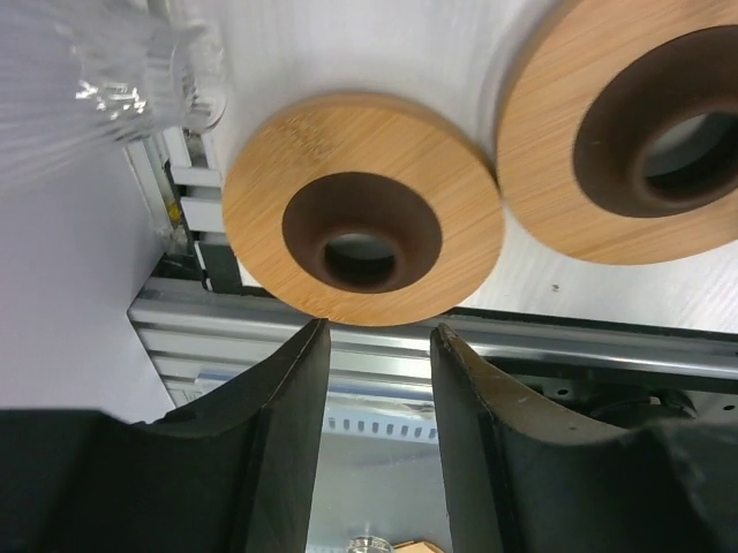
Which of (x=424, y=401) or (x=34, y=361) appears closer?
(x=34, y=361)

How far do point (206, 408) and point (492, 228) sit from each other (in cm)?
13.6

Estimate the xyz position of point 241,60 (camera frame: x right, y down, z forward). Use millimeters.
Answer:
(-46, -75, 156)

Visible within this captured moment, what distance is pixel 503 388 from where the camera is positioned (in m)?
0.09

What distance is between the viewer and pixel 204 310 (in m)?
0.27

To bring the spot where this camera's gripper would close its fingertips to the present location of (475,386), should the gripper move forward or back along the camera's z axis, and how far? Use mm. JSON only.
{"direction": "back", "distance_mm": 58}

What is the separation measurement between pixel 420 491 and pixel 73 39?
430mm

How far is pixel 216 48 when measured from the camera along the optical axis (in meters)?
0.15

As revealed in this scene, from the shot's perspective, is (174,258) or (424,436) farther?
(424,436)

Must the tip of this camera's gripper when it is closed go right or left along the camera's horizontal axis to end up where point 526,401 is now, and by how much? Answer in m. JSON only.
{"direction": "right", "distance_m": 0.027}

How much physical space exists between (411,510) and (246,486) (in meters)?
0.47

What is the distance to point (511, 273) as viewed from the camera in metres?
0.22

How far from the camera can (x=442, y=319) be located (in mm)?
259

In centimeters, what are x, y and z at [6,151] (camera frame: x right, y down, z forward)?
(-12.9, -4.4, 15.5)

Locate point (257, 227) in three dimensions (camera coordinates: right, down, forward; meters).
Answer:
(-0.051, -0.021, 0.194)

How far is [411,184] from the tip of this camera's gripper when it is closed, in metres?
0.06

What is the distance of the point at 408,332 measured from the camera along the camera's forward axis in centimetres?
26.2

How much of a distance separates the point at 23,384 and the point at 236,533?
0.620 feet

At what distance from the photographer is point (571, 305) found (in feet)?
0.75

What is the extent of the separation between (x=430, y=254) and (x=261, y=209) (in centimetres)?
7.3

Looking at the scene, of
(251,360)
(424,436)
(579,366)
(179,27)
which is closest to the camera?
(179,27)

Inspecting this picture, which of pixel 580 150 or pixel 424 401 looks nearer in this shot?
pixel 580 150

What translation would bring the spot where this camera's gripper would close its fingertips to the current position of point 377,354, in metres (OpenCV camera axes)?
(0.001, 0.028, 0.125)

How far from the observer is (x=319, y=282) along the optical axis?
0.21 m

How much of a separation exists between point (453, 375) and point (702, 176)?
12.7cm

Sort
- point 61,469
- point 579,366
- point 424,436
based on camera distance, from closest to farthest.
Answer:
point 61,469 → point 579,366 → point 424,436

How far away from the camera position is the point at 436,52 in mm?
148
